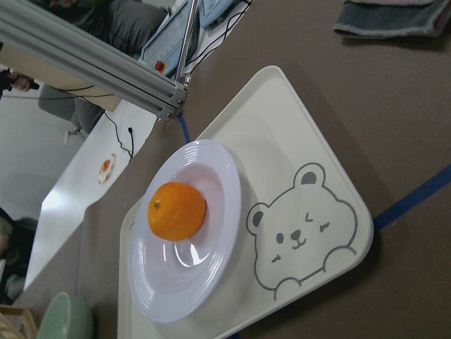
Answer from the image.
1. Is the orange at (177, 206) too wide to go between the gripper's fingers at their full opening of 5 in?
No.
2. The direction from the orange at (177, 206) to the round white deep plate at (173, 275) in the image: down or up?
Down.
